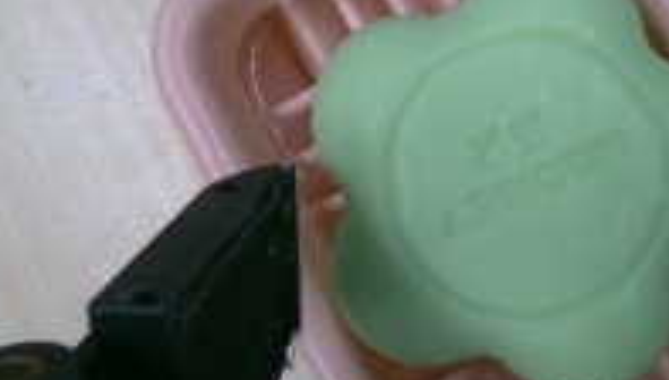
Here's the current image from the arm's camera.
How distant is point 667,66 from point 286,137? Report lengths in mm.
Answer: Close to 66 mm.
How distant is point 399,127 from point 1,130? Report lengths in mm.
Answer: Close to 104 mm.
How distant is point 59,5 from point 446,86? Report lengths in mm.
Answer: Close to 103 mm.
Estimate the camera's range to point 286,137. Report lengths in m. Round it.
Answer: 0.13 m.
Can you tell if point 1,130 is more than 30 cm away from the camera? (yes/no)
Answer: No
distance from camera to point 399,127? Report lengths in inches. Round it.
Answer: That's 4 in.
